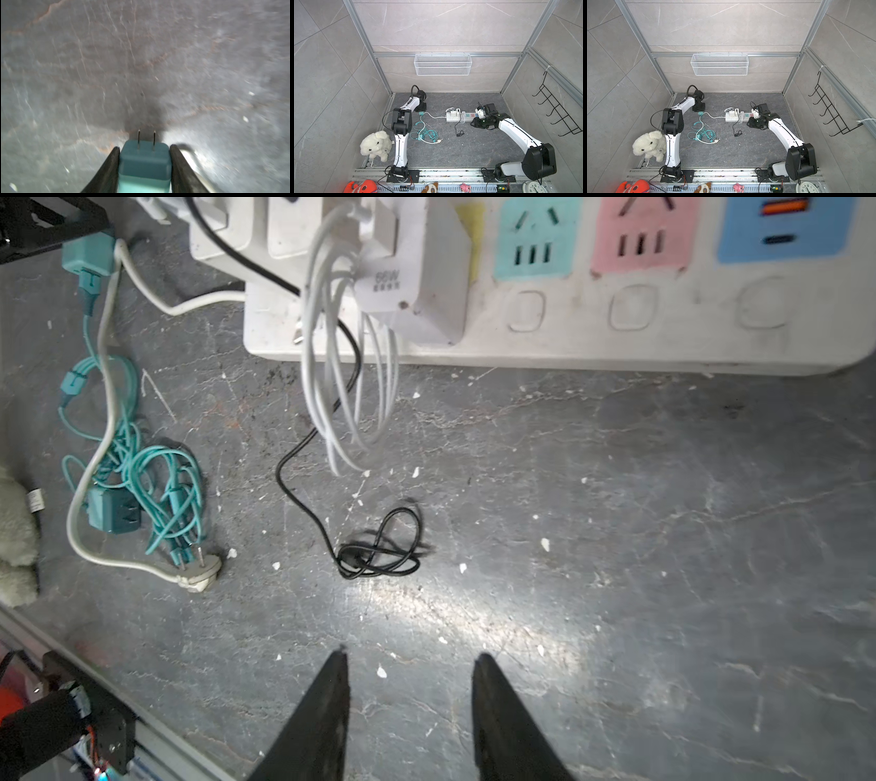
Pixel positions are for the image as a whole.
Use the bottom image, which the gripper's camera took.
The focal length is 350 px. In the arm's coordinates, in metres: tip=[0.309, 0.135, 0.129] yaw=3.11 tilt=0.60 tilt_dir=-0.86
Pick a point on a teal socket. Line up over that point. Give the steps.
Teal socket: at (535, 233)
Going straight down, the gripper lands at: (503, 555)
Error right in the image ≈ 0.019 m
Error up in the image ≈ 0.146 m
Image right, in the arm's axes = (cos(yaw), sin(yaw)) = (cos(3.11), sin(3.11)) = (-1.000, 0.032)
Image up, in the arm's axes = (-sin(yaw), cos(yaw)) = (-0.032, -1.000)
Move = error right × image right + error up × image up = 0.019 × (-1.000, 0.032) + 0.146 × (-0.032, -1.000) = (-0.024, -0.145) m
New position = tip + move = (0.309, 0.135) + (-0.024, -0.145) = (0.285, -0.010) m
Distance to move = √((-0.024)² + (-0.145)²) = 0.147 m
Already lined up (within 0.02 m)? 0.147 ≥ 0.02, so no
